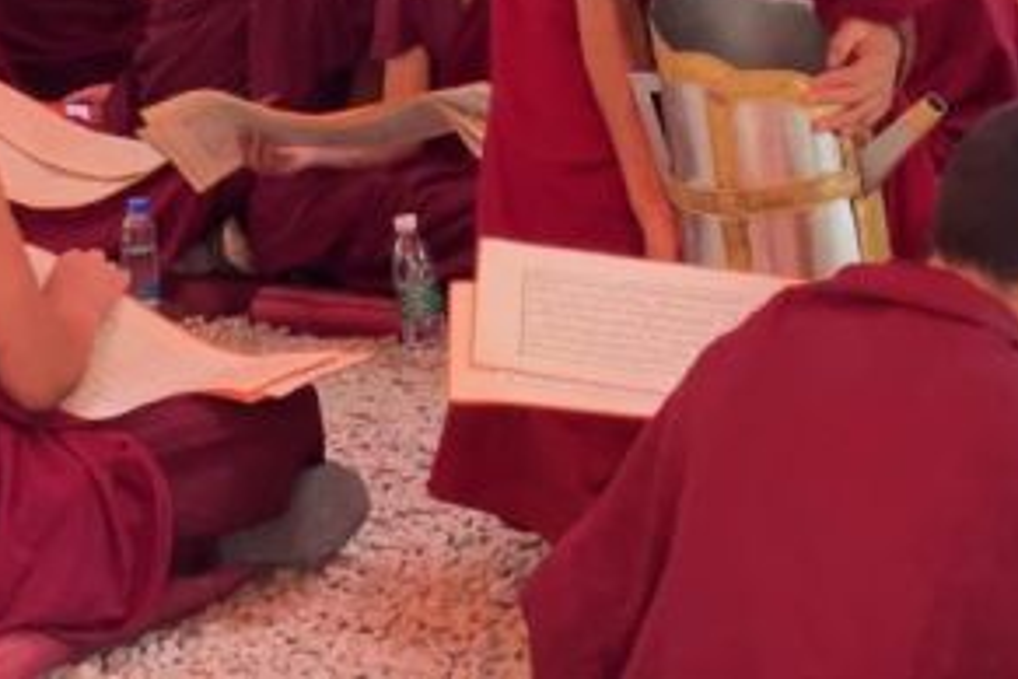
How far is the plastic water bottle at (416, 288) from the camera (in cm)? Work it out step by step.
Endpoints: (404, 212), (426, 346)
True size ≈ 21.6 cm
Size in the image = √((426 - 404)² + (346 - 212)²) = 136 px
Focal length ≈ 3150 px
Depth = focal length × true size / size in the image = 3150 × 21.6 / 136 = 500.3 cm
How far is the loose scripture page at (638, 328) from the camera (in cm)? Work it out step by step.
Endpoints: (456, 284), (755, 310)
True size ≈ 31.3 cm
Size in the image = √((755 - 456)² + (310 - 284)²) = 300 px
Depth = focal length × true size / size in the image = 3150 × 31.3 / 300 = 328.6 cm
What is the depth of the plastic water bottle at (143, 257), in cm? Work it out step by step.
Endpoints: (135, 196), (145, 303)
True size ≈ 17.7 cm
Size in the image = √((145 - 135)² + (303 - 196)²) = 107 px
Depth = focal length × true size / size in the image = 3150 × 17.7 / 107 = 521.1 cm
